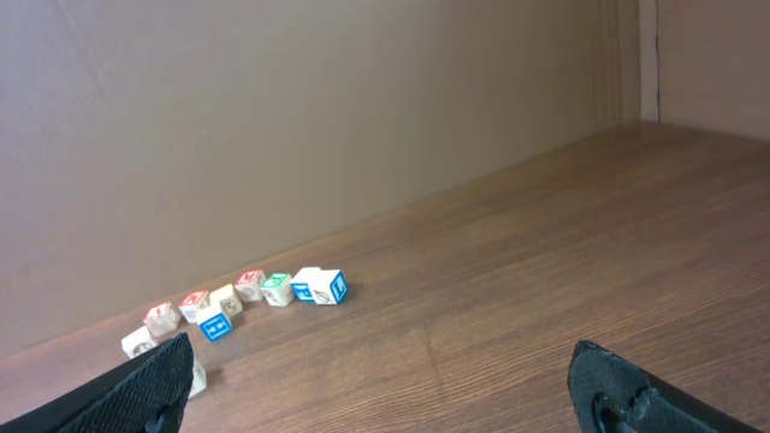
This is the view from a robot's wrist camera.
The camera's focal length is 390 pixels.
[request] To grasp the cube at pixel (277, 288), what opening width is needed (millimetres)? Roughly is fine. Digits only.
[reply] 38
